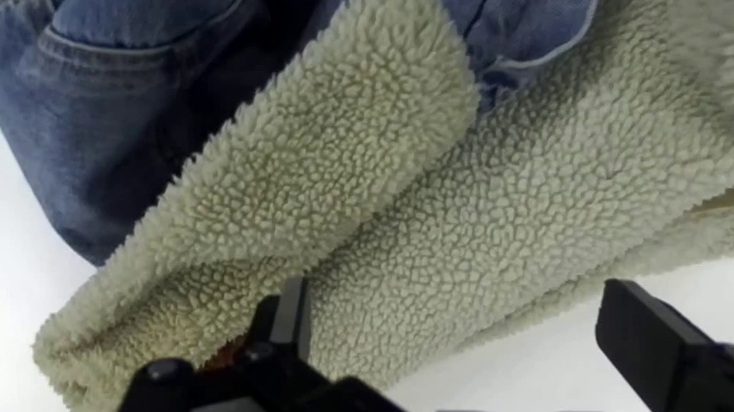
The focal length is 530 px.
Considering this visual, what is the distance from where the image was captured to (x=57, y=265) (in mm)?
344

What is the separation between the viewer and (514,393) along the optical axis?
12.83 inches

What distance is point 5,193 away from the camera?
13.42 inches

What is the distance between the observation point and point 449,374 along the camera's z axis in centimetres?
32.8

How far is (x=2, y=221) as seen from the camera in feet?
1.127

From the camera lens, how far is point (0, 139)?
33.6 cm

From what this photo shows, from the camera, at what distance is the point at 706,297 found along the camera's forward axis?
0.308m

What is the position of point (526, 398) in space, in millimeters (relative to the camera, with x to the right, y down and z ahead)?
(98, 119, 325)

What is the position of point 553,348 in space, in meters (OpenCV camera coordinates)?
(0.112, 0.086, 0.320)

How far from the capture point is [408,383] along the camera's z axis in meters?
0.331

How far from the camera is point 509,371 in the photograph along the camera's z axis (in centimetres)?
32.5
